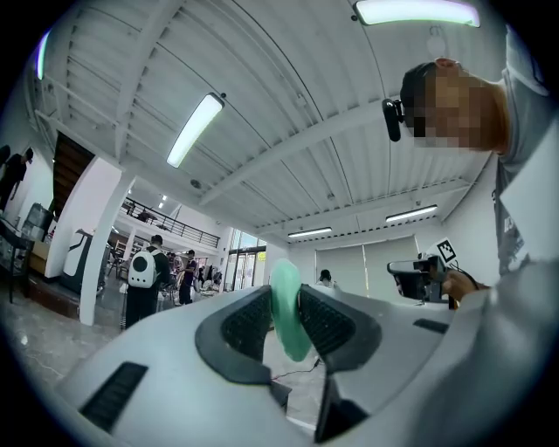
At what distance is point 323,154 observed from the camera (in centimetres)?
163.4

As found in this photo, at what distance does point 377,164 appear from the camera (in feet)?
5.354

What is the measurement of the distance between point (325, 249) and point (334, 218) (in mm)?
2191

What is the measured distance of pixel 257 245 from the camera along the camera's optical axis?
17.821 feet

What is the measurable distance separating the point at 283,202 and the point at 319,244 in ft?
9.016

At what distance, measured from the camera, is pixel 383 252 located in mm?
3651

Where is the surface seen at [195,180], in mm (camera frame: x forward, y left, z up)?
(1677, 1272, 612)

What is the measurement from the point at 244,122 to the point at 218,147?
0.557m

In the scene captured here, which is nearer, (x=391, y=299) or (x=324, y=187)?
(x=324, y=187)

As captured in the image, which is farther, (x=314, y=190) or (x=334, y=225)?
(x=334, y=225)

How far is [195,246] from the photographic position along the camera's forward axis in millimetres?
5054

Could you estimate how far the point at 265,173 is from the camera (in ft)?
6.656

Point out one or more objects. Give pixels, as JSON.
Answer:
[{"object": "soap", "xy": [288, 306]}]

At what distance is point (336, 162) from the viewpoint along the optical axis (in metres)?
1.728

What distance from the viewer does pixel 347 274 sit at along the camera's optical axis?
4050mm

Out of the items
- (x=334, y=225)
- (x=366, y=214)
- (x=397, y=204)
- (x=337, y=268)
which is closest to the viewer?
(x=397, y=204)

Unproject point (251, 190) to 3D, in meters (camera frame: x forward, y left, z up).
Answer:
(2.449, 0.597, 0.601)

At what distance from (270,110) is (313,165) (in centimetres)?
95.5
